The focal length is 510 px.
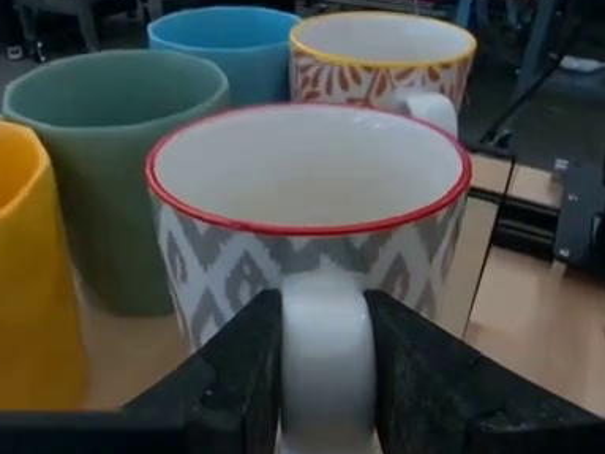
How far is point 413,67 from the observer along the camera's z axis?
0.20 meters

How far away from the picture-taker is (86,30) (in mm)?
3241

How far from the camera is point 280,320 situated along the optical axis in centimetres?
9.3

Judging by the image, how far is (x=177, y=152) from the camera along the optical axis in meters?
0.14

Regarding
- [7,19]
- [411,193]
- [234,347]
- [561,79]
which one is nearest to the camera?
[234,347]

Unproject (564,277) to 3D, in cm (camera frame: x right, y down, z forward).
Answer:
(24.6, 4.7, 48.8)

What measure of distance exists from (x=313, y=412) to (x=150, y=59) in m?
0.20

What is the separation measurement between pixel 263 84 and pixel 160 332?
12.9cm

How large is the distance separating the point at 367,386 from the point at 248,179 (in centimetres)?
8.8

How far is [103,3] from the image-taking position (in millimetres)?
3514

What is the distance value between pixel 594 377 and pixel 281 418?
0.38 m

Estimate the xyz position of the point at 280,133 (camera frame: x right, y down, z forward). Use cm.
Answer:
(-0.7, -3.1, 16.7)

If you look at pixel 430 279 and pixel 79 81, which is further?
pixel 79 81

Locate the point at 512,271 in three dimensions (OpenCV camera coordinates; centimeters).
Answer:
(19.9, 4.2, 49.4)

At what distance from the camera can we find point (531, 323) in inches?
17.28

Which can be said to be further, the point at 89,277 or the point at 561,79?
the point at 561,79

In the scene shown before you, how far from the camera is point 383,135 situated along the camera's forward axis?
0.537ft

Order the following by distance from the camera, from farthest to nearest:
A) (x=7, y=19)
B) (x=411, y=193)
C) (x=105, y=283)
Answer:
(x=7, y=19) → (x=105, y=283) → (x=411, y=193)

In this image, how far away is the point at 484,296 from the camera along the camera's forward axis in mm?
464

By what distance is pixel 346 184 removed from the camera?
16.9 cm

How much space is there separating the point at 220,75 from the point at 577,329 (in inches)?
14.76

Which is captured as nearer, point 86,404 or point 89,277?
point 86,404

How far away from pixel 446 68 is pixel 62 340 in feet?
0.59
